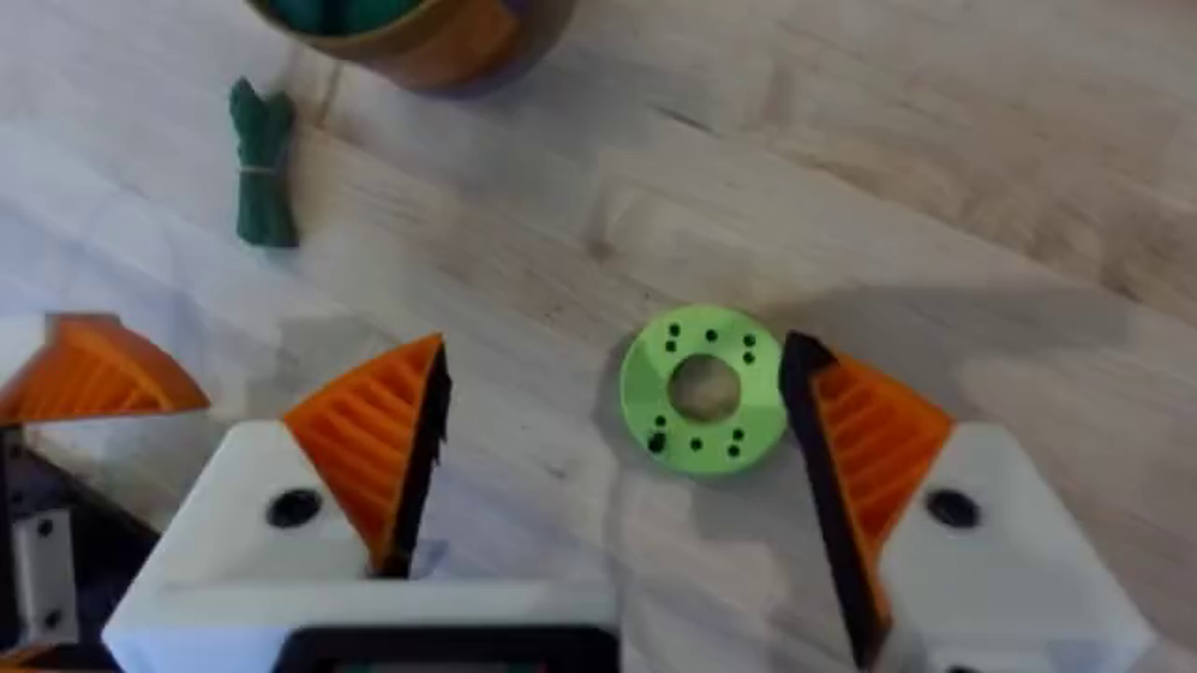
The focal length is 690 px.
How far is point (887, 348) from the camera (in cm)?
34.6
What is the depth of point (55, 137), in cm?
47.0
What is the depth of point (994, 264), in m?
0.335
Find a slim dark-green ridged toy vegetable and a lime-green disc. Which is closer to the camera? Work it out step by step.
Slim dark-green ridged toy vegetable: pixel (264, 114), depth ≈ 40.9 cm
Lime-green disc: pixel (704, 449), depth ≈ 34.8 cm
Comparison: 34.8 < 40.9
Closer: lime-green disc
